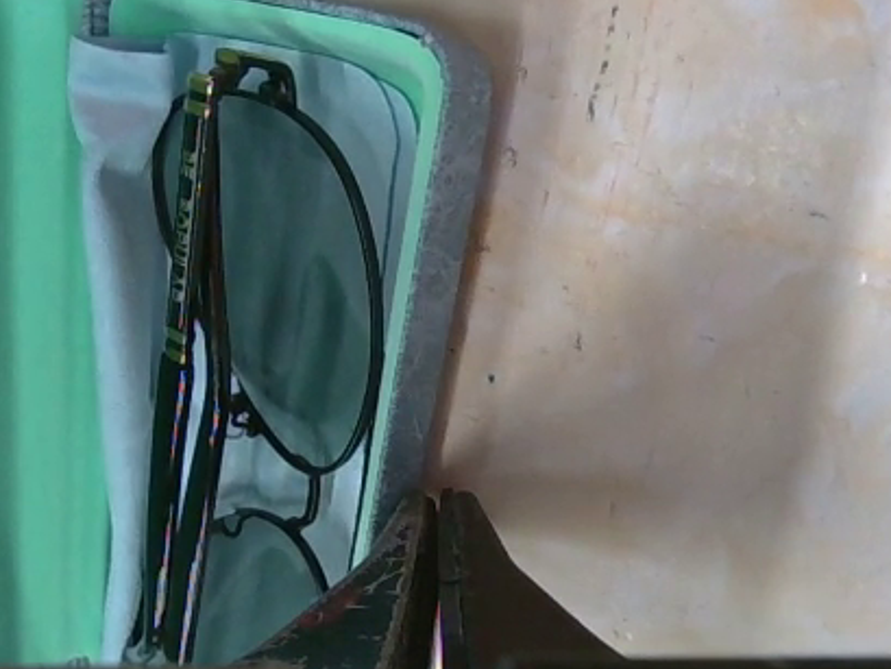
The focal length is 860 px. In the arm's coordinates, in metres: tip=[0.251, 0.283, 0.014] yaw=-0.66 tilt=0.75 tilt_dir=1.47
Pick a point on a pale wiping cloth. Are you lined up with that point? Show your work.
Pale wiping cloth: pixel (125, 83)
Spot straight below the gripper: (453, 500)
Gap right in the image: about -0.042 m
Gap up in the image: about 0.069 m
Image right, in the arm's axes = (cos(yaw), sin(yaw)) = (cos(-0.66), sin(-0.66)) = (0.790, -0.613)
Image up, in the arm's axes = (-sin(yaw), cos(yaw)) = (0.613, 0.790)
Move = gap right * image right + gap up * image up = -0.042 * (0.790, -0.613) + 0.069 * (0.613, 0.790) = (0.009, 0.080) m
New position = tip + move = (0.251, 0.283) + (0.009, 0.080) = (0.260, 0.363) m
Distance to move = sqrt(0.009^2 + 0.080^2) = 0.081 m
Lined up (within 0.02 m)? 0.081 >= 0.02, so no
